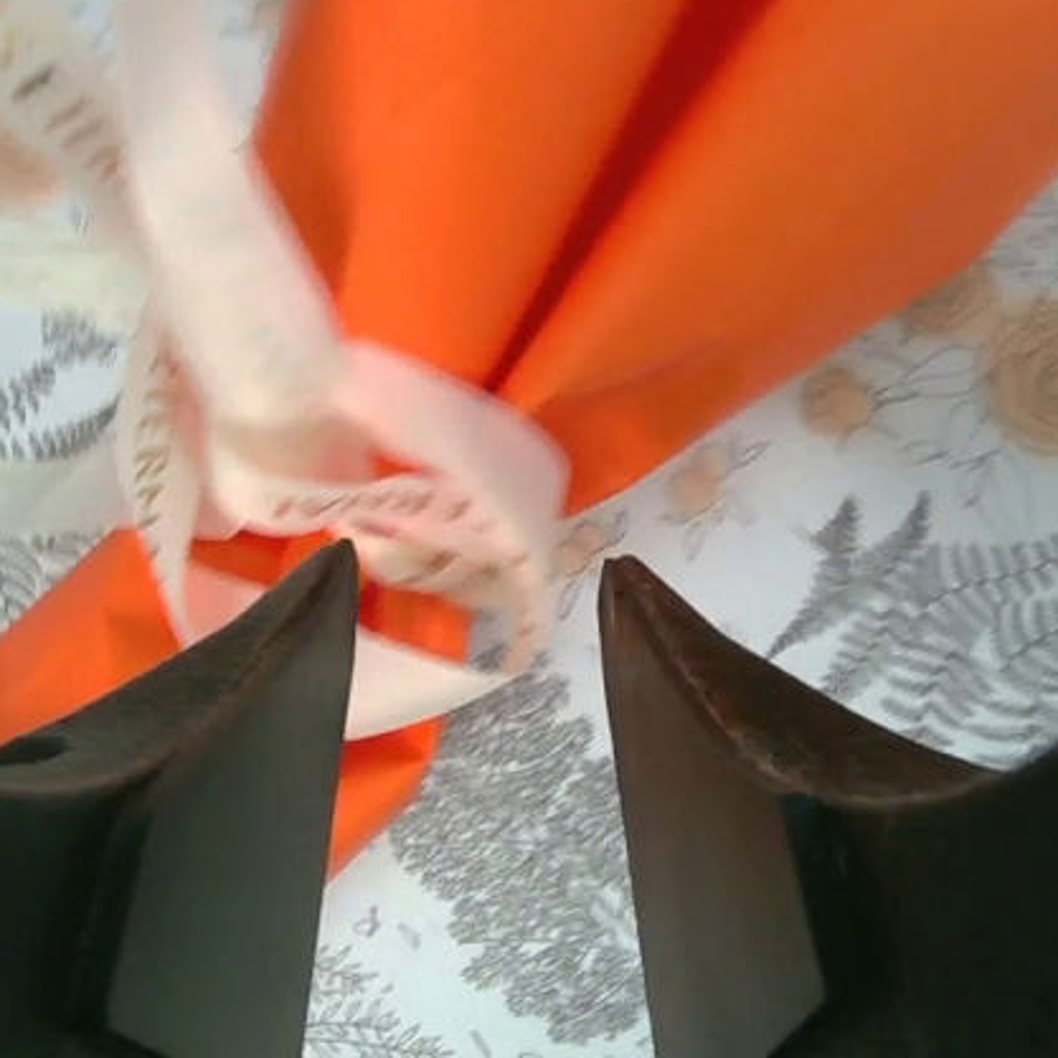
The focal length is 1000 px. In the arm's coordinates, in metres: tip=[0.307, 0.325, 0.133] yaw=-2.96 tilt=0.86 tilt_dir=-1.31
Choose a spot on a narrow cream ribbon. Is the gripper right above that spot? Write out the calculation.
Narrow cream ribbon: at (254, 417)
Spot straight below the gripper: (509, 531)
Error right in the image ≈ -0.048 m
Error up in the image ≈ 0.024 m
Image right, in the arm's axes = (cos(yaw), sin(yaw)) = (cos(-2.96), sin(-2.96)) = (-0.984, -0.181)
Image up, in the arm's axes = (-sin(yaw), cos(yaw)) = (0.181, -0.984)
Move = error right × image right + error up × image up = -0.048 × (-0.984, -0.181) + 0.024 × (0.181, -0.984) = (0.052, -0.015) m
New position = tip + move = (0.307, 0.325) + (0.052, -0.015) = (0.359, 0.310) m
Distance to move = √(0.052² + (-0.015)²) = 0.054 m
Lined up (within 0.02 m)? 0.054 ≥ 0.02, so no
